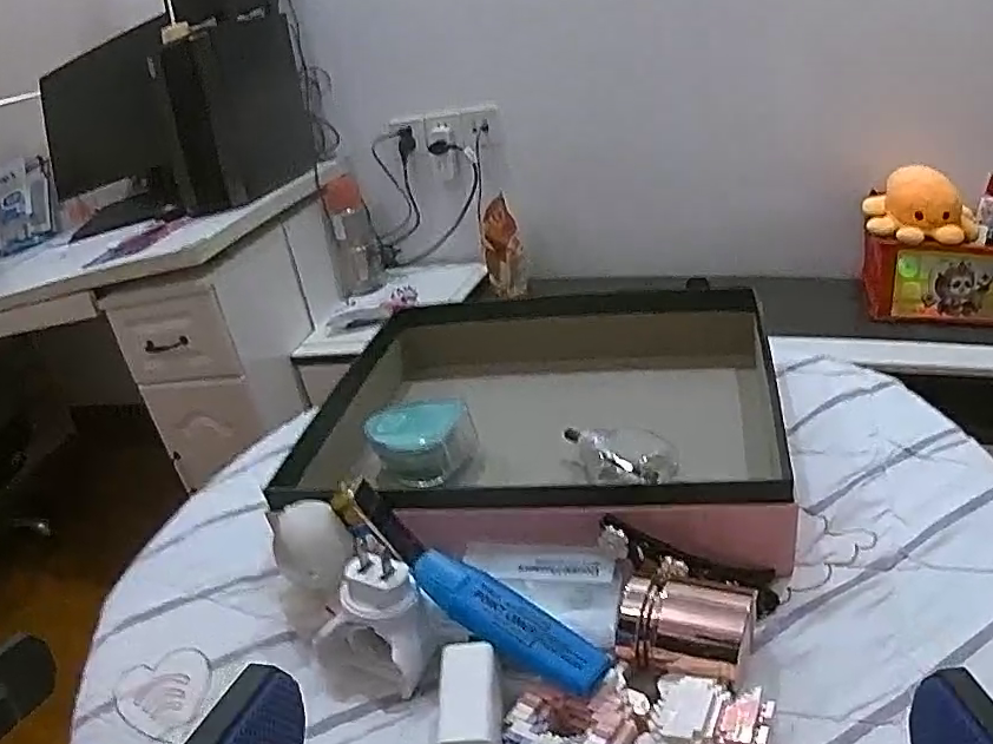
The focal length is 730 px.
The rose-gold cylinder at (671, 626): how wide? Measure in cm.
4.0 cm

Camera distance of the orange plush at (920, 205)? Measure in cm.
112.1 cm

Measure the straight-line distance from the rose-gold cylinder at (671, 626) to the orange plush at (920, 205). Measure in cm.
110.5 cm

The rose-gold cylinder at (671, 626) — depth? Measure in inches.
11.8 in

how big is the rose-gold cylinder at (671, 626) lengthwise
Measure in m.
0.057 m

